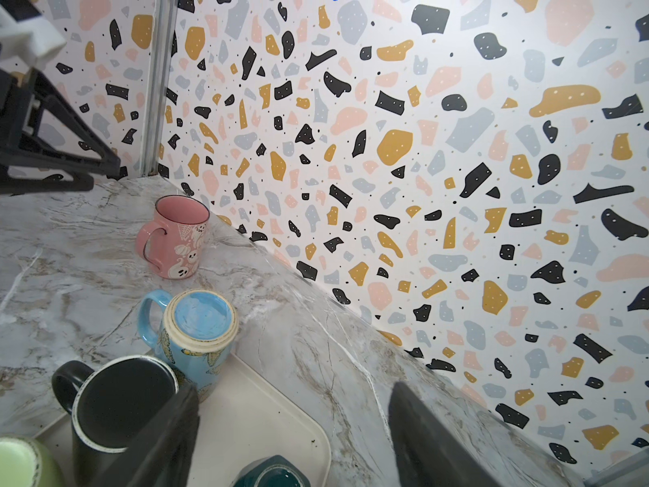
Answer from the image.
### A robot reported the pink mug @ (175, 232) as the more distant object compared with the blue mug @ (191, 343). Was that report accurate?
yes

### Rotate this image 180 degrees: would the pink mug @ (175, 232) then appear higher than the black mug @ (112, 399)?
no

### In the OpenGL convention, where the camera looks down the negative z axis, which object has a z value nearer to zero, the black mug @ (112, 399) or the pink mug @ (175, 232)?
the black mug

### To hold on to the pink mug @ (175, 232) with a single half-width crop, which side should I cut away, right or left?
right

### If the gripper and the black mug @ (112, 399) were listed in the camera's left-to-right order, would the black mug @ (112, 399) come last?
no

